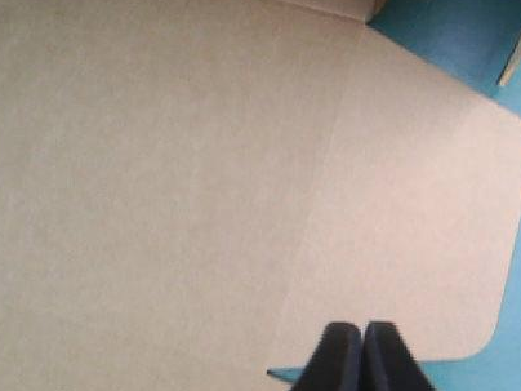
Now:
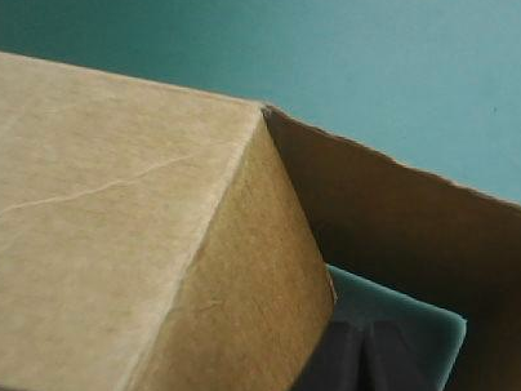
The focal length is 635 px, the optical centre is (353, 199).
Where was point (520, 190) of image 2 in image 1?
out of view
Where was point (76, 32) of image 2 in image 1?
out of view
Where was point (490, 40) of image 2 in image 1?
out of view
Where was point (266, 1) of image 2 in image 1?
out of view
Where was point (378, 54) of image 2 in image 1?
out of view
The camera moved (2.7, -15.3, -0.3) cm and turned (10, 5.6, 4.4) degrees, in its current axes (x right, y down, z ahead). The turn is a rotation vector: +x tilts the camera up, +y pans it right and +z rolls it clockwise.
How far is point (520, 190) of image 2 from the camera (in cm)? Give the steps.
Same point in image 1: out of view, so can't triangulate
Estimated depth ≈ 39.0 cm
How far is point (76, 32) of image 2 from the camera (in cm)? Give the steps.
Same point in image 1: out of view, so can't triangulate
Estimated depth ≈ 40.2 cm
